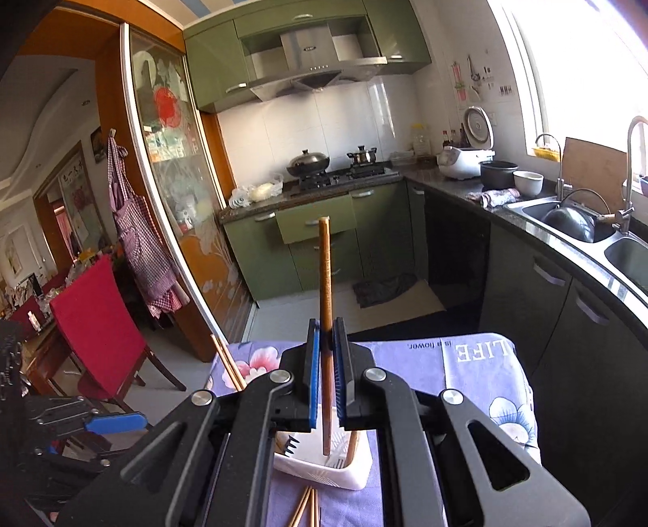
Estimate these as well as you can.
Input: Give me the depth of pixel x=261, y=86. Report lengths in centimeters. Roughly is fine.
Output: 132 cm.
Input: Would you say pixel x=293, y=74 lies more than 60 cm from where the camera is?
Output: Yes.
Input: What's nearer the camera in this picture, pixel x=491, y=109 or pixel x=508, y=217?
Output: Pixel x=508, y=217.
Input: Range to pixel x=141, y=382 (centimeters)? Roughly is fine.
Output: 137 cm.
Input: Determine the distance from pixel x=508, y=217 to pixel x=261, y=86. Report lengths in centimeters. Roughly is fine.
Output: 161 cm.
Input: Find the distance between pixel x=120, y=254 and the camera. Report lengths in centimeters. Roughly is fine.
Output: 160 cm.
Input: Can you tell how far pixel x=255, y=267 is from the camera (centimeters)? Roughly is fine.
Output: 179 cm.
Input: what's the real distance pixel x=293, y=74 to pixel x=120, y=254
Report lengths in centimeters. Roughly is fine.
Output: 194 cm.
